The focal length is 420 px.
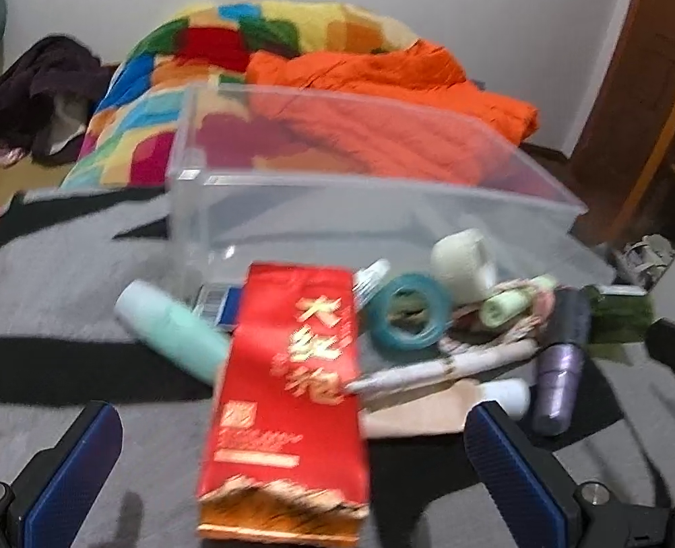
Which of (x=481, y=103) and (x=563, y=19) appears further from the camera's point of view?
(x=563, y=19)

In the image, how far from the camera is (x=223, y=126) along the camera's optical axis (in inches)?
11.93

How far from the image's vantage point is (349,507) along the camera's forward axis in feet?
0.383

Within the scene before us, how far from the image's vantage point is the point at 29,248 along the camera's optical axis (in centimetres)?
21.0

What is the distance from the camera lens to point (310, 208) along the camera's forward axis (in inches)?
7.69

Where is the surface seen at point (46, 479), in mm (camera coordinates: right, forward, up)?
(-58, 61, -42)

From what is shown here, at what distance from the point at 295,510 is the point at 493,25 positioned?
2.166 m

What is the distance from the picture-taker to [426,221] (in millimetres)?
221

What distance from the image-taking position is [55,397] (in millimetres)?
143

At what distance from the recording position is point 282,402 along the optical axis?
0.480ft

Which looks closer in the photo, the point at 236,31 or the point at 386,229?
the point at 386,229

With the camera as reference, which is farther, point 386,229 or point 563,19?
point 563,19

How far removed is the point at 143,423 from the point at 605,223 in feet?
7.952

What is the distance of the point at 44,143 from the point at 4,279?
76.5 centimetres

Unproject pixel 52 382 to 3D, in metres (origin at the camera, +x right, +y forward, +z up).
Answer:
(-0.125, 0.147, -0.048)

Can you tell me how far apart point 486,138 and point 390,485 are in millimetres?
298

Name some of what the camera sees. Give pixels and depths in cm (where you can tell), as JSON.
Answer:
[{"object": "mint bottle", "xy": [173, 328], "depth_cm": 17.6}, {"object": "teal tape ring", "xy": [409, 311]}, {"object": "wooden door", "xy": [665, 21]}, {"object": "white tape roll", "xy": [463, 257], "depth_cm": 20.5}, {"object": "white pen", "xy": [442, 371], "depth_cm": 18.5}, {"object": "red packet", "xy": [287, 405], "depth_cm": 14.6}]

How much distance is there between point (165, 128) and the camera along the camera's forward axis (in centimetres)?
51.5
